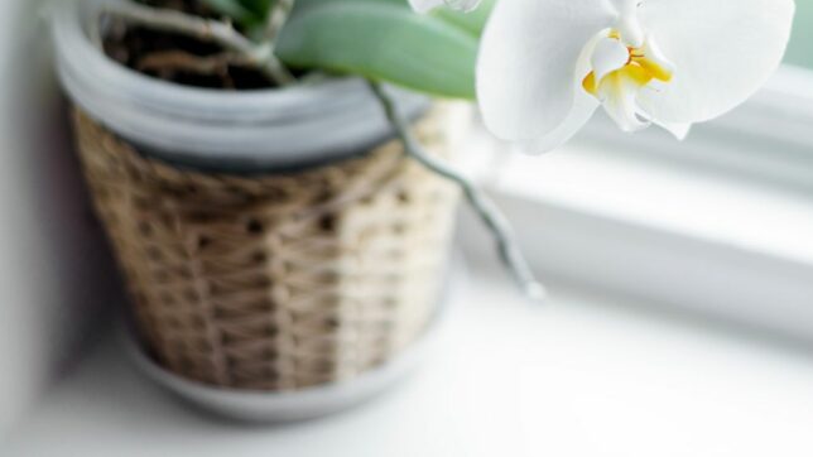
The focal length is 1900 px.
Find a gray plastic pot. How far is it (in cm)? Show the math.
Position in the image: (215, 111)
Endpoints: (57, 62), (385, 139)
Apparent span = √((385 - 57)² + (139 - 62)²) = 337 px
Real span ≈ 11.2 cm
Depth = focal length × real span / apparent span = 1900 × 11.2 / 337 = 63.1 cm
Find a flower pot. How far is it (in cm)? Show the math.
Position in the image: (263, 217)
Endpoints: (57, 62), (426, 326)
Apparent span = √((426 - 57)² + (326 - 62)²) = 454 px
Real span ≈ 15.6 cm
Depth = focal length × real span / apparent span = 1900 × 15.6 / 454 = 65.3 cm
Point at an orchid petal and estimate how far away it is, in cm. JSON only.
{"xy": [543, 37], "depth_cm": 51.8}
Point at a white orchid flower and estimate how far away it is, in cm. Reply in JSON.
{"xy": [631, 10], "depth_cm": 52.4}
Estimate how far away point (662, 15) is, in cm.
53.1
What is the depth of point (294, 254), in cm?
65.1
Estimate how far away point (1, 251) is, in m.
0.67
